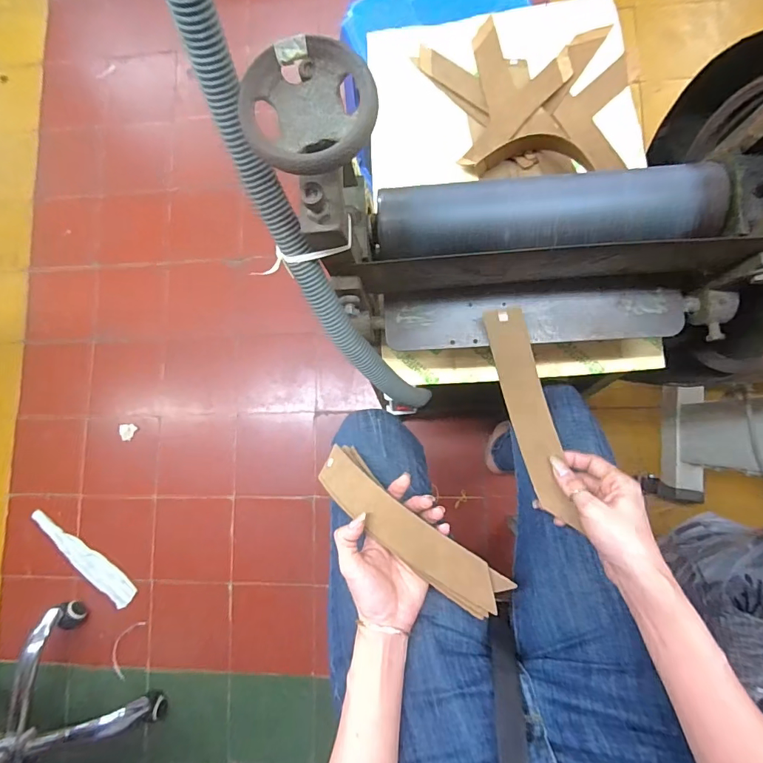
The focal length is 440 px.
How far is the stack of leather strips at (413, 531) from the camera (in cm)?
44.1
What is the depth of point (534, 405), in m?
0.427
